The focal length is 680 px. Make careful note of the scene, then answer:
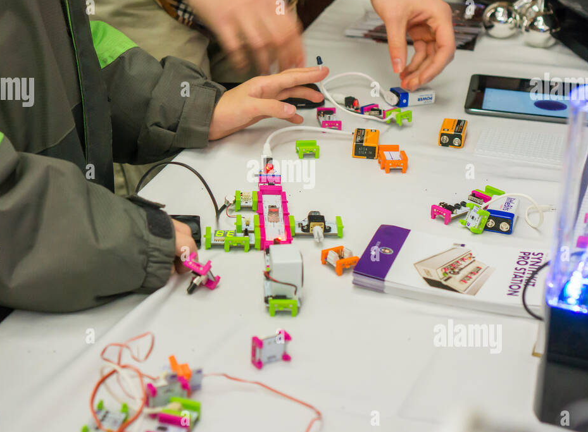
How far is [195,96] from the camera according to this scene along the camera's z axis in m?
1.04

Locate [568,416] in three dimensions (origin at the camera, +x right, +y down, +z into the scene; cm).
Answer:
(24, 17, 60)

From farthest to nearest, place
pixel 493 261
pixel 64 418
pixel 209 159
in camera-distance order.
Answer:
pixel 209 159, pixel 493 261, pixel 64 418

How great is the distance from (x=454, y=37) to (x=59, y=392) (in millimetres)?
900

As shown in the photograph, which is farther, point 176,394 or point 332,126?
point 332,126

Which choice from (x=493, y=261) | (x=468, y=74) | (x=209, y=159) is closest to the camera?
(x=493, y=261)

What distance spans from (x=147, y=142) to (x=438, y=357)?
0.59 m

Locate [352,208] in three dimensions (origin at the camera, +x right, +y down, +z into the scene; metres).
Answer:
(0.08, -0.01, 0.90)

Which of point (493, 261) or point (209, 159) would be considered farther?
point (209, 159)

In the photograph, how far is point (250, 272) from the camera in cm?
79

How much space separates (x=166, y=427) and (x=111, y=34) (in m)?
0.69

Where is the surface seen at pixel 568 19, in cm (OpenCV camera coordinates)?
(54, -39, 135)

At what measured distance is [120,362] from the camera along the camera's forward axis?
0.66 metres

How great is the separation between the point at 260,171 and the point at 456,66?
52 cm

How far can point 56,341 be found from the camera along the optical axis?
2.26ft

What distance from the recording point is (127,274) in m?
0.72

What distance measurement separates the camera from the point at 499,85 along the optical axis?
120cm

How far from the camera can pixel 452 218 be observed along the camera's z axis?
87 centimetres

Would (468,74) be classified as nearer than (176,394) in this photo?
No

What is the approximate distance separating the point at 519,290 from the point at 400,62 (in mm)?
555

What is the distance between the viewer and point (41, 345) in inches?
26.9

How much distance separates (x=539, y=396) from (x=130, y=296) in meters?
0.43

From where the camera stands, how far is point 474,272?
77cm
